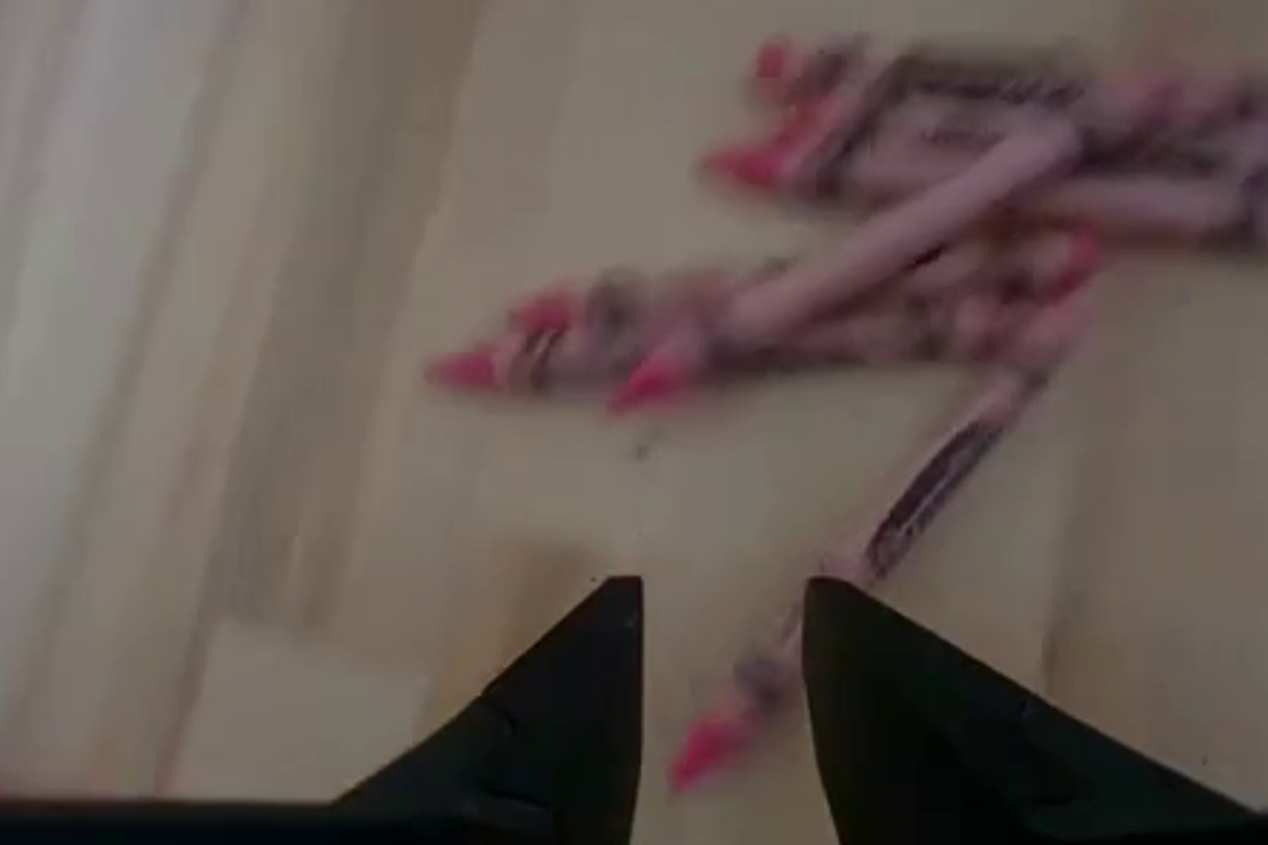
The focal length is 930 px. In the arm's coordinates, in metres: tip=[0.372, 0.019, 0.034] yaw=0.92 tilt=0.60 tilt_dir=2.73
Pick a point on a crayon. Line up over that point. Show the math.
Crayon: at (865, 554)
Where the gripper would land: (750, 640)
Offset right in the image ≈ 0.018 m
Offset up in the image ≈ 0.013 m
Image right, in the arm's axes = (cos(yaw), sin(yaw)) = (cos(0.92), sin(0.92)) = (0.606, 0.796)
Image up, in the arm's axes = (-sin(yaw), cos(yaw)) = (-0.796, 0.606)
Move = offset right × image right + offset up × image up = 0.018 × (0.606, 0.796) + 0.013 × (-0.796, 0.606) = (0.001, 0.022) m
Goal = tip + move = (0.372, 0.019) + (0.001, 0.022) = (0.373, 0.041) m
Length of the move = √(0.001² + 0.022²) = 0.022 m
Already lined up (within 0.02 m)? 0.022 ≥ 0.02, so no
